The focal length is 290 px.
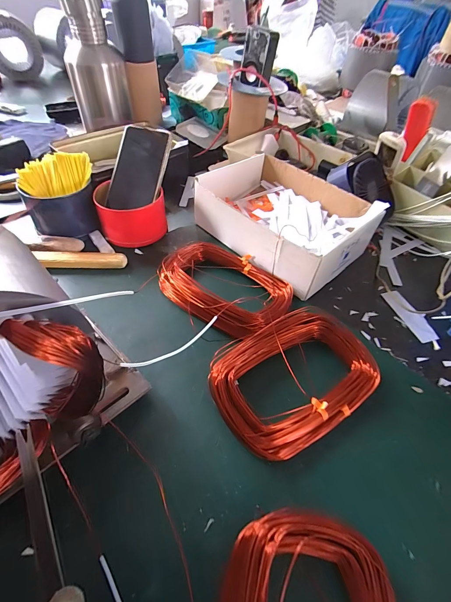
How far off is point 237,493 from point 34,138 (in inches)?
31.14

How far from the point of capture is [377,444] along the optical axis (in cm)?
29.3

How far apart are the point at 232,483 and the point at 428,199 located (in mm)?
531

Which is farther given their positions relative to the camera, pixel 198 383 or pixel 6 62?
pixel 6 62

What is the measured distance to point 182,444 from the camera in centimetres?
27.9

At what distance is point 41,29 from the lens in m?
0.983

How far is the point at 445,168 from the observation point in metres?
0.488

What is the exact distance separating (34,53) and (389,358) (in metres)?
1.367

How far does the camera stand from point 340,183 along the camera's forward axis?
486 mm

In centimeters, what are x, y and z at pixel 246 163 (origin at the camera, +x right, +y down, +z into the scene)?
(3.8, -24.8, 52.6)

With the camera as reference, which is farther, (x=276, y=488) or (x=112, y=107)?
(x=112, y=107)

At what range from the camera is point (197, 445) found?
0.279 meters

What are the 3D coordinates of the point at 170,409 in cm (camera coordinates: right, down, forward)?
(-5.7, 11.2, 30.1)

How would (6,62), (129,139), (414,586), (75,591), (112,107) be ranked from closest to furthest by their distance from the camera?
(75,591), (414,586), (129,139), (112,107), (6,62)

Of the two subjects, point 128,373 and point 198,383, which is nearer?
point 128,373

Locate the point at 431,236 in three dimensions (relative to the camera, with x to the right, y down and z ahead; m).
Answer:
(0.359, -0.112, 0.506)

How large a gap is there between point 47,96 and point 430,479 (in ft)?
4.298

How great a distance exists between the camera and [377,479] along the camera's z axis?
0.273 meters

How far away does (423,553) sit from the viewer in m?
0.236

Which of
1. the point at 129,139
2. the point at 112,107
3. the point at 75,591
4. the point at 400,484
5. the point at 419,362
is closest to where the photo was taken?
the point at 75,591

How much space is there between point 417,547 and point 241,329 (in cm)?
24.4

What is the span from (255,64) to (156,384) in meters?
0.669

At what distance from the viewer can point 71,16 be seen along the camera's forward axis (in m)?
0.559
